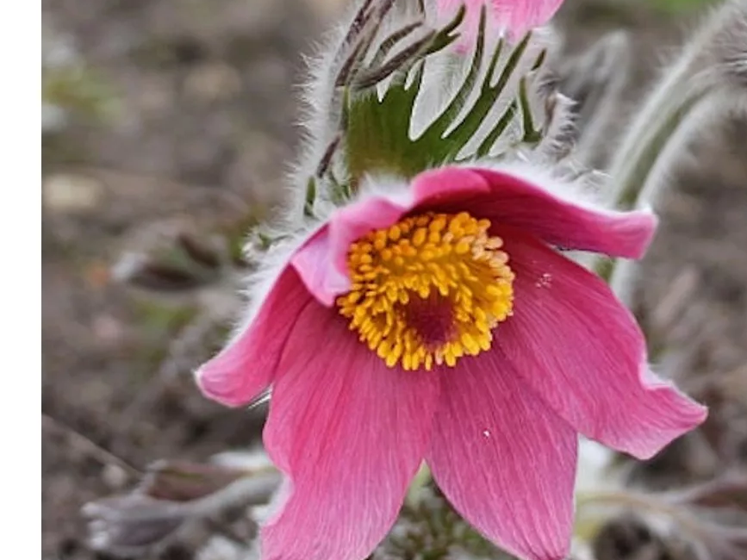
[request] Q: distance between the pink pasque flower at (446, 365) and the flower petal at (340, 446)?
[reply] 1.8 centimetres.
[request] How far off is the flower petal at (340, 446) from whoever took this picture?
1) 70.4 centimetres 2) 30.6 centimetres 3) 20.2 centimetres 4) 46.4 centimetres
[reply] 2
[request] Please estimate how far the spot at pixel (362, 168) lies from the spot at pixel (245, 357).
1) 3.1 centimetres 2) 4.5 centimetres
[reply] 1
[request] From this vantage point, how far off is the spot at pixel (582, 330)?
1) 31.1 centimetres 2) 17.8 centimetres 3) 10.2 centimetres 4) 5.8 centimetres
[reply] 1
[request] The spot at pixel (582, 330) is how far from the spot at pixel (462, 436)?
1) 2.0 centimetres 2) 8.6 centimetres 3) 4.1 centimetres
[reply] 1
